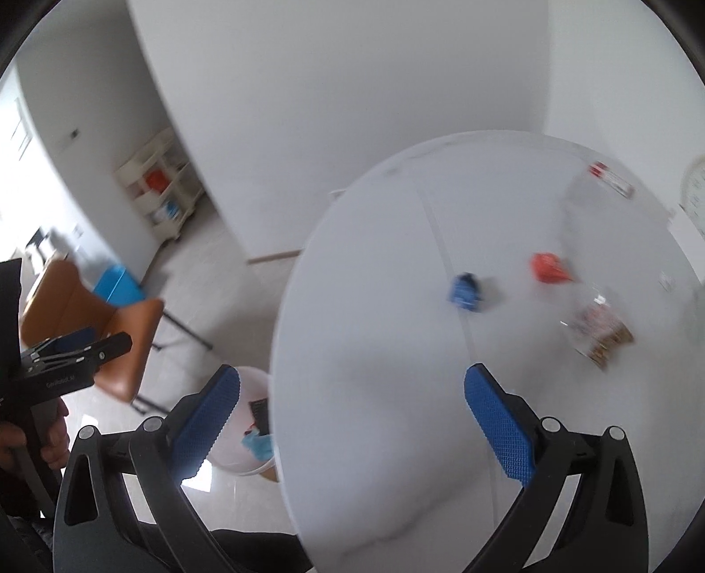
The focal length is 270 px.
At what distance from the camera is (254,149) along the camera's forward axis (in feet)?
3.359

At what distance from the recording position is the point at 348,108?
90.6 cm

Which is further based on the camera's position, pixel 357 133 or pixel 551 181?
pixel 357 133

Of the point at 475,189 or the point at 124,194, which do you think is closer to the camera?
the point at 475,189

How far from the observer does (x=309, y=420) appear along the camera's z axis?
0.916 feet

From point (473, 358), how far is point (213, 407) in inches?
11.28

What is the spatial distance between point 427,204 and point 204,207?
2.362 metres

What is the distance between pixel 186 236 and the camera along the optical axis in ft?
6.448

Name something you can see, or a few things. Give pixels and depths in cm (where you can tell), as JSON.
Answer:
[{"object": "red-and-white tube", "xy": [611, 177]}, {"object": "red crumpled wrapper", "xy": [547, 266], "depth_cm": 31.6}, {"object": "blue crumpled wrapper", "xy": [463, 292], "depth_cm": 31.6}, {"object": "white round table", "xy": [396, 398], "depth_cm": 28.1}]

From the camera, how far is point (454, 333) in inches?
12.43

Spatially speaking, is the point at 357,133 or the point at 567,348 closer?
the point at 567,348

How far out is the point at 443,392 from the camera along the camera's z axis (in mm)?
275

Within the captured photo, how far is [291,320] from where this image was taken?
367mm

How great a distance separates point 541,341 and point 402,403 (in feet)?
0.635

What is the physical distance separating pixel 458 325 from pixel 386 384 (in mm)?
115

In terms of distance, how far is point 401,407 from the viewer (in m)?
0.274

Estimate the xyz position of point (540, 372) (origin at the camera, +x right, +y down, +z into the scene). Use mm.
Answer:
(225, 102, 258)

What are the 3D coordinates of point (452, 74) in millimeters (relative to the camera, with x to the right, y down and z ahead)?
(387, -820, 770)
